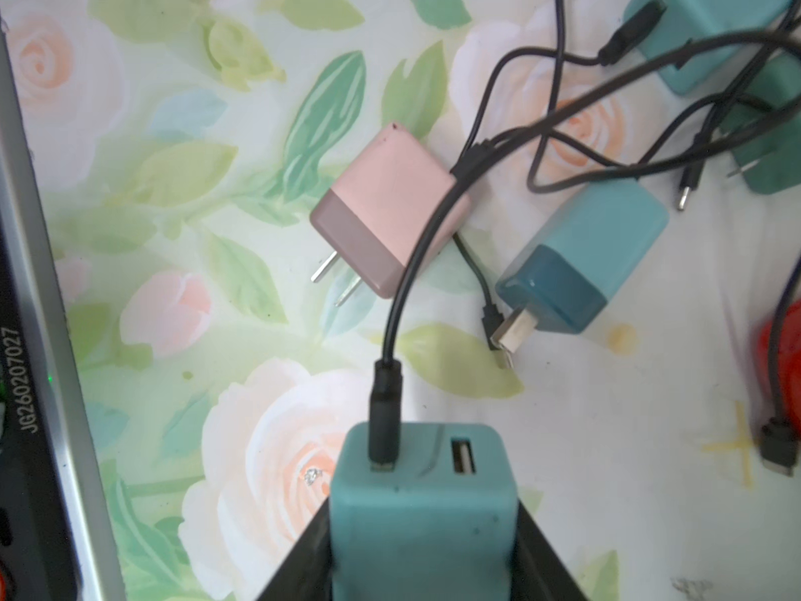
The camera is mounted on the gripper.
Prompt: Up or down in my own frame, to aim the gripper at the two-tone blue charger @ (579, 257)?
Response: Up.

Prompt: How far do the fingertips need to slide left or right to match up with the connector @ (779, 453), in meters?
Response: Right: 0.134 meters.

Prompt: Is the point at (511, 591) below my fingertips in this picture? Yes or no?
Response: Yes.

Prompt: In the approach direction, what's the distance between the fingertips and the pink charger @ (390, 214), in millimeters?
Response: Around 49 millimeters.

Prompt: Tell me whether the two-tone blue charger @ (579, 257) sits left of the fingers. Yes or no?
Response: No.

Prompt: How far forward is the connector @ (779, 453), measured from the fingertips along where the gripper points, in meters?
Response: Around 0.030 meters.

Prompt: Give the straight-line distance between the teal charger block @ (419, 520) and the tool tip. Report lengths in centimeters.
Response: Around 2.8 centimeters.

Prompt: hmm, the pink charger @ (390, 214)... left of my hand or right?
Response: Left.

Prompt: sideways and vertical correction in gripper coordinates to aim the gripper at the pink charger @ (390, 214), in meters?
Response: Left: 0.011 meters, up: 0.066 meters.

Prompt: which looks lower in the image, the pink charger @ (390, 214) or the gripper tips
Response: The gripper tips.

